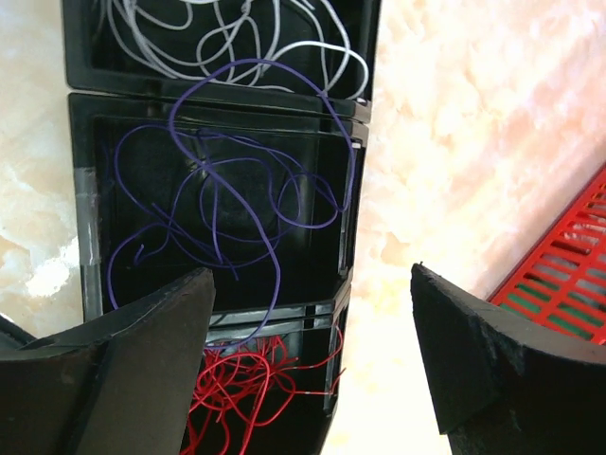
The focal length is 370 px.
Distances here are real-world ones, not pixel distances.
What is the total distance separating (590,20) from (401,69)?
22.5cm

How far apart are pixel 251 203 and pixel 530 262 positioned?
1.028 ft

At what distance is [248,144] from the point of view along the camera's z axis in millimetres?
265

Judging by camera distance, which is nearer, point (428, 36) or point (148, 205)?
point (148, 205)

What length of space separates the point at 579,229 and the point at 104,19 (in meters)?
0.46

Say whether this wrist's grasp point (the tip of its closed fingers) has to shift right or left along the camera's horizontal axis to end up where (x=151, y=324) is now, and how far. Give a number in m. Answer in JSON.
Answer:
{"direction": "left", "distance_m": 0.041}

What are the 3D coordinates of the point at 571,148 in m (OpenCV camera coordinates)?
(0.287, -0.087, 0.398)

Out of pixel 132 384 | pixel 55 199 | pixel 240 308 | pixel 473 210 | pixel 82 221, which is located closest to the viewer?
pixel 132 384

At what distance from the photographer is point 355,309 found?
0.34 m

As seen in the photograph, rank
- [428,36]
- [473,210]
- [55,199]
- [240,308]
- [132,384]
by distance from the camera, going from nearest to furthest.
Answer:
[132,384] < [240,308] < [55,199] < [428,36] < [473,210]

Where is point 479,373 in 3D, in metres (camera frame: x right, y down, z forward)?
(0.041, 0.035, 0.088)

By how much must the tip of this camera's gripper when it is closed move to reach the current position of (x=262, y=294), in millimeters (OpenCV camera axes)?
(-30, 23, 89)

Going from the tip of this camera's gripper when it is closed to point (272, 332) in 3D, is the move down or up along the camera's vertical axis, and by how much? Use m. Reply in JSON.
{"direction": "down", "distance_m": 0.043}

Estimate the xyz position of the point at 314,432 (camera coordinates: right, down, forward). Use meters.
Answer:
(0.005, 0.159, 0.285)

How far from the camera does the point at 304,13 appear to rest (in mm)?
258

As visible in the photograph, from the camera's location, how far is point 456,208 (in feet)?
1.18

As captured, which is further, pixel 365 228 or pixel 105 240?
pixel 365 228

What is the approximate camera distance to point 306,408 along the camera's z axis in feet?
0.98

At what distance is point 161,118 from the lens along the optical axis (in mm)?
173

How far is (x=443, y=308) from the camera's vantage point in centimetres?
11.1

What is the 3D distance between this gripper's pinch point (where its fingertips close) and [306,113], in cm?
9.4

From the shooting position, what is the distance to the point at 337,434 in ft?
1.23

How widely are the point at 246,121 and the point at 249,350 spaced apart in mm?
171

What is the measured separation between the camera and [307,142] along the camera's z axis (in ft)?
0.93

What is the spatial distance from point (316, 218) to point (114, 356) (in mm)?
232

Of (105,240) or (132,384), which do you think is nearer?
(132,384)

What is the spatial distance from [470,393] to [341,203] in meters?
0.18
